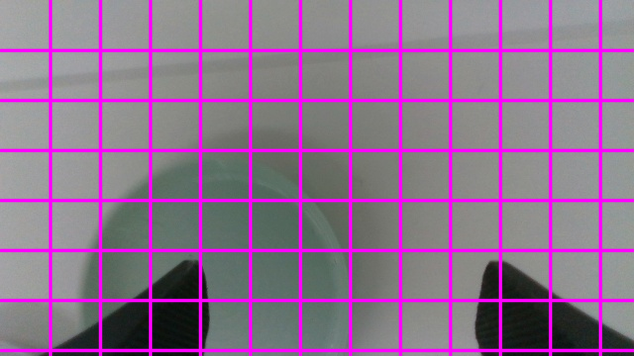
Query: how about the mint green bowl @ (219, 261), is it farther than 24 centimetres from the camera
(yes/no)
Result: yes
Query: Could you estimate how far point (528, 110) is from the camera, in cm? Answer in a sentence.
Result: Point (528, 110) is at a depth of 29 centimetres.
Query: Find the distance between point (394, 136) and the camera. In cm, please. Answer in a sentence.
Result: Relative to the camera, point (394, 136) sits at a depth of 31 centimetres.
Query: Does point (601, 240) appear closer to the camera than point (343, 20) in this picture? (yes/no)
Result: yes
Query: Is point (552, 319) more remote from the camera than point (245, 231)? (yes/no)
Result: no
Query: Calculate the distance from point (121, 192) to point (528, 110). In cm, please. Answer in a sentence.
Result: Between point (121, 192) and point (528, 110), the distance is 30 centimetres.
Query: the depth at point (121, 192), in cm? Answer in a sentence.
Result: The distance from the camera to point (121, 192) is 35 centimetres.
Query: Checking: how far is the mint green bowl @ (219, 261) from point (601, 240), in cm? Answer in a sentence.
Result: The straight-line distance between the mint green bowl @ (219, 261) and point (601, 240) is 25 centimetres.
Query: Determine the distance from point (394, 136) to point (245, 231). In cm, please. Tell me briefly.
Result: Straight-line distance, point (394, 136) to point (245, 231): 12 centimetres.
